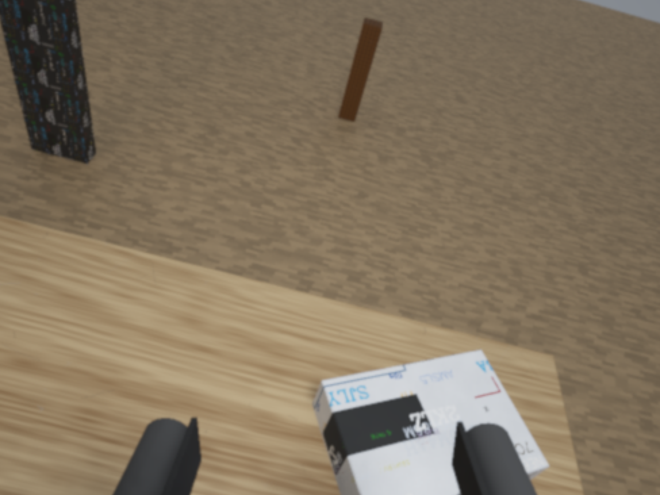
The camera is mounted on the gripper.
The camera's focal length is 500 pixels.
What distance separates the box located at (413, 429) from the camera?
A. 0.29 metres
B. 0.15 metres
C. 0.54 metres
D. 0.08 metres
A.
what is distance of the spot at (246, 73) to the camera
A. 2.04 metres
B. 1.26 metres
A.
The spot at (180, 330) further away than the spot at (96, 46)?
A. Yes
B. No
B.
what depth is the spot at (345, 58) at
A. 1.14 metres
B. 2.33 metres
B.
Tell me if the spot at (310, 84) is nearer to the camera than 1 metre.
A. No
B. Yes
A.
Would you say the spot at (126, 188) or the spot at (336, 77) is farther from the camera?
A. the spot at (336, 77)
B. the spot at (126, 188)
A.
